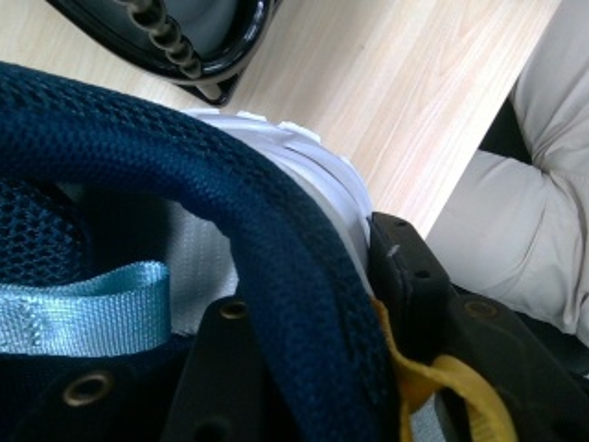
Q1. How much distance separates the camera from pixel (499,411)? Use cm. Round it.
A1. roughly 5 centimeters

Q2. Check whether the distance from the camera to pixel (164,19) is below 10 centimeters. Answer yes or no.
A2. no

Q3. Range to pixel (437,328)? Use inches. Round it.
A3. roughly 3 inches

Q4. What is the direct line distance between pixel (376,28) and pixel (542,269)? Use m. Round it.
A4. roughly 0.35 meters

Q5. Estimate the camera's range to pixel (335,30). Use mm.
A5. roughly 376 millimeters

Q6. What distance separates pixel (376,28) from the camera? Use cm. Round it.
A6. roughly 38 centimeters

